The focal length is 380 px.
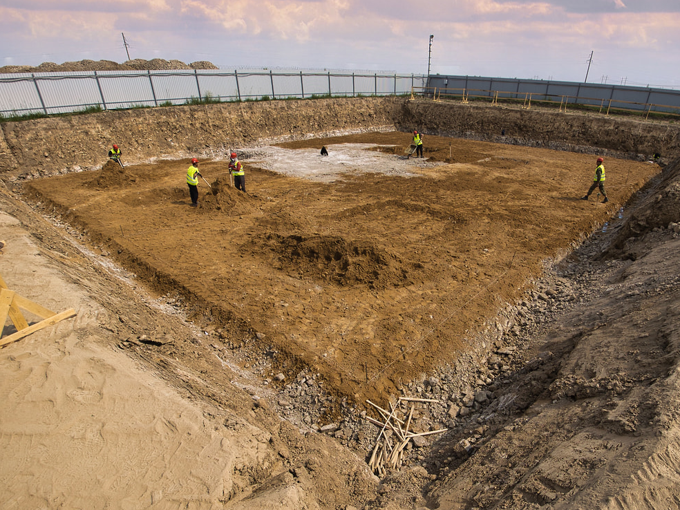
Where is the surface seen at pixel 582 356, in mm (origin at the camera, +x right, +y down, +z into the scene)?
(3564, 1494, 5583)

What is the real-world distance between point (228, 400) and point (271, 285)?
3595mm

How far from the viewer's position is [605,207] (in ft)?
45.0

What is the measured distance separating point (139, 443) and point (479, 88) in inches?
1434

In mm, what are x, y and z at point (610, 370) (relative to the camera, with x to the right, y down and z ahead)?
(3524, 1507, 4960)

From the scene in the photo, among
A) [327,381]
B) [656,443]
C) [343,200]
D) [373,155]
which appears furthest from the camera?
[373,155]

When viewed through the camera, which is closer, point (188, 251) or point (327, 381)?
point (327, 381)

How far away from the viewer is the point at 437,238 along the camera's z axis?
11.3 m

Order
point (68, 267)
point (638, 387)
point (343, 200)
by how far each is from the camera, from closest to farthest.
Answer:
point (638, 387)
point (68, 267)
point (343, 200)

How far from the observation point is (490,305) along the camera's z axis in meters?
8.11

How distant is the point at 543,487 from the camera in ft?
11.5

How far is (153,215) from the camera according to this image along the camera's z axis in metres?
12.9

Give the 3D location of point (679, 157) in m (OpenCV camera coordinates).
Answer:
(16.65, -4.74, 19.16)

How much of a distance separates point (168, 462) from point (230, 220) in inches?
372

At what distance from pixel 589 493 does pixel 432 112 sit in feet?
98.4

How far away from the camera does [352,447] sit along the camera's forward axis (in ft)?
17.0

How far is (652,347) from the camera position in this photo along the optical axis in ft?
16.5

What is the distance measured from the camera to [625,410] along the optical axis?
4036mm

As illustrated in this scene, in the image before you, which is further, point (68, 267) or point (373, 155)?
point (373, 155)

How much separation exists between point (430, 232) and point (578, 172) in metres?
11.4

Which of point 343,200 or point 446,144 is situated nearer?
point 343,200

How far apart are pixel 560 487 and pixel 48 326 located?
7.00 metres

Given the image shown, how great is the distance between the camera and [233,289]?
8.41m
